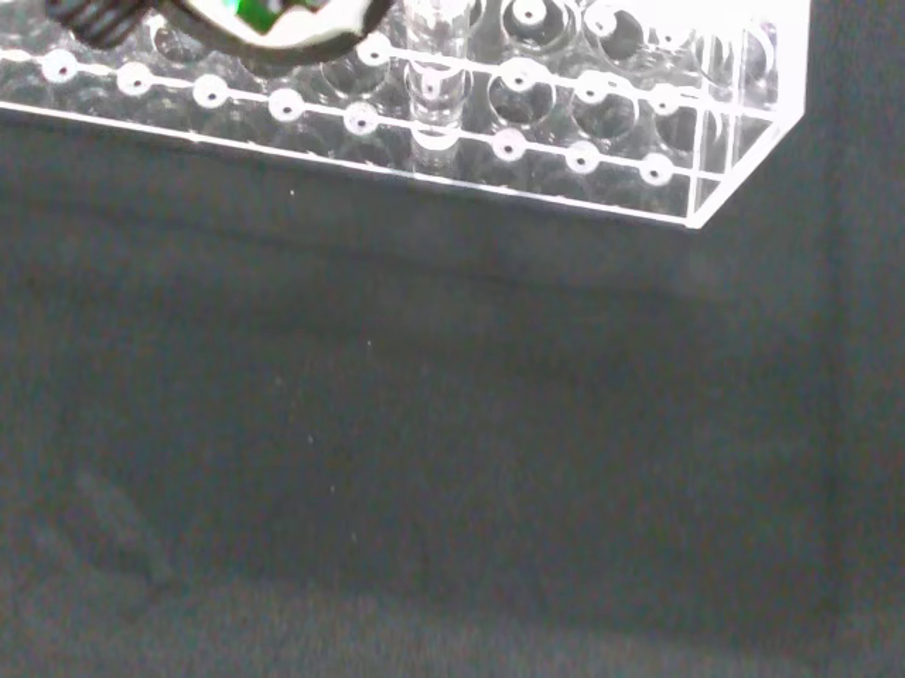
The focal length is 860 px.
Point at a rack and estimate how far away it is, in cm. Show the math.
Position in the image: (567, 140)
Endpoints: (24, 114), (802, 114)
Apparent size = 802 - 24 = 778 px
Real size ≈ 22.8 cm
Distance from the camera = focal length × real size / apparent size = 860 × 22.8 / 778 = 25.2 cm
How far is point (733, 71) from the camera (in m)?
0.234
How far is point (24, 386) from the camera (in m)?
0.254
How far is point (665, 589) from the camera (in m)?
0.251
